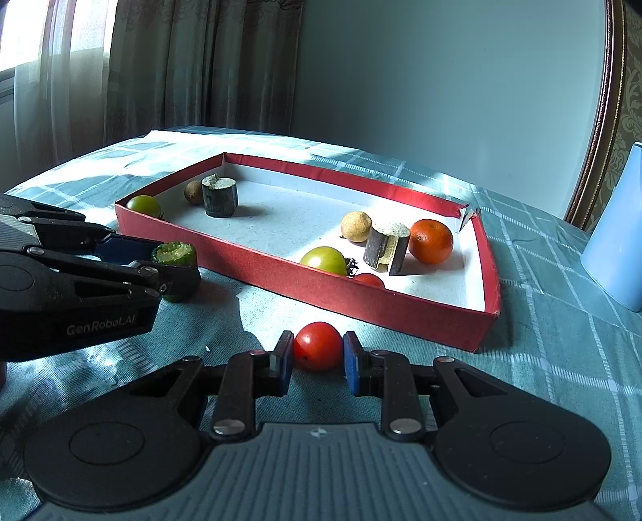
Operator: Tell me the distance from the viewpoint to the spot at pixel (203,338). [centimetres]
Robot: approximately 16.5 cm
Operator: Where along the depth axis is the spot at pixel (287,265), counting from the camera, in centimetres?
Robot: approximately 18.2 cm
Operator: Out of the spot at pixel (127,100) and the spot at pixel (104,169), which one is the farther away?
Robot: the spot at pixel (127,100)
Operator: The spot at pixel (165,208): less than 60 cm from camera?
Robot: yes
Operator: What's the camera depth reading for the spot at pixel (356,364), in centimetres?
Robot: approximately 10.0 cm
